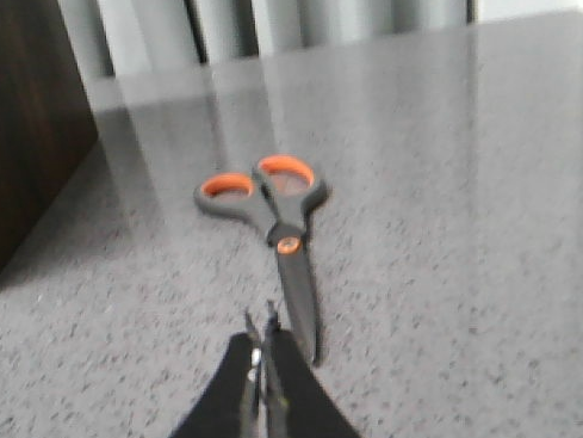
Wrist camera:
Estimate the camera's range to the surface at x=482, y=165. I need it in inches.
14.6 in.
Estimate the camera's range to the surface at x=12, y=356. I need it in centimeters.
25.7 cm.
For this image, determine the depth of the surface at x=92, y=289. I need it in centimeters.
29.8 cm.
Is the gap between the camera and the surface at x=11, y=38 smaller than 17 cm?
No.
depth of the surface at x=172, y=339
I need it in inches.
10.0 in.
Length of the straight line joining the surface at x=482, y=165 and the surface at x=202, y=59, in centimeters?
47.1 cm.
